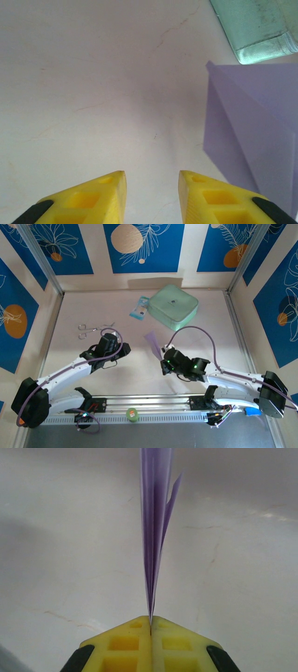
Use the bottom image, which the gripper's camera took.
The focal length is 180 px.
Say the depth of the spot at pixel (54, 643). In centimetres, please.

20.6 cm

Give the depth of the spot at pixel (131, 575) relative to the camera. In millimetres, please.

197 mm

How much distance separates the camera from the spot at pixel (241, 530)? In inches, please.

6.9 in

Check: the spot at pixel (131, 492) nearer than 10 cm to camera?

No

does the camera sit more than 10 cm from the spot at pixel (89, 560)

Yes

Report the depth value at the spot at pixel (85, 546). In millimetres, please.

219 mm

